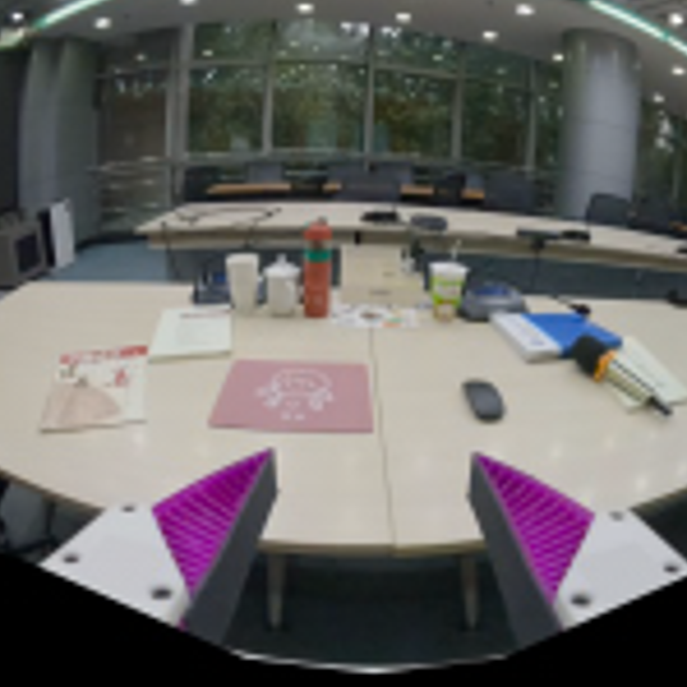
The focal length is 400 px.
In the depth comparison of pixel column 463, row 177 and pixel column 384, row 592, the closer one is pixel column 384, row 592.
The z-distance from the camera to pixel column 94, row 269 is 364 centimetres.
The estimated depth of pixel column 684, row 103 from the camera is 383 centimetres.
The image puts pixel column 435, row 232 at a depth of 197 centimetres.
